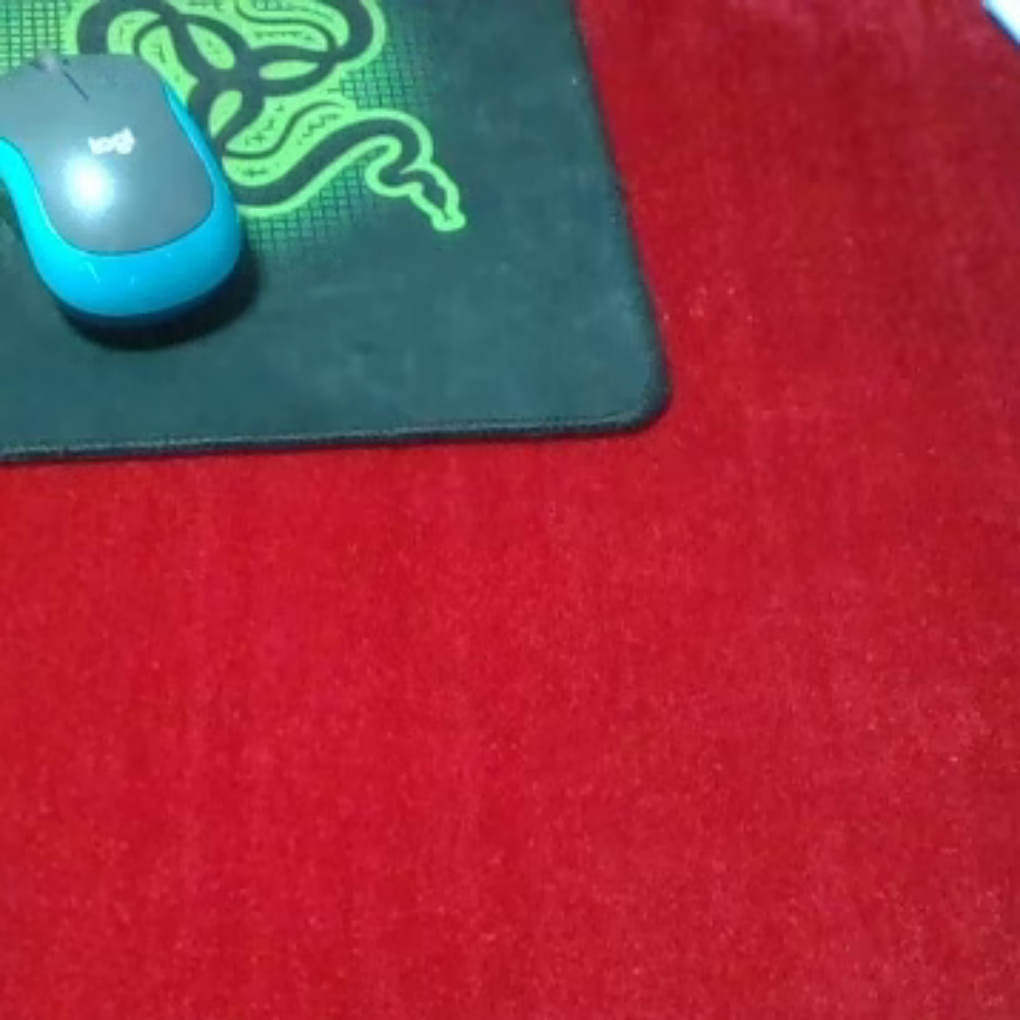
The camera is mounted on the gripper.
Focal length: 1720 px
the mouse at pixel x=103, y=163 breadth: 5.3 centimetres
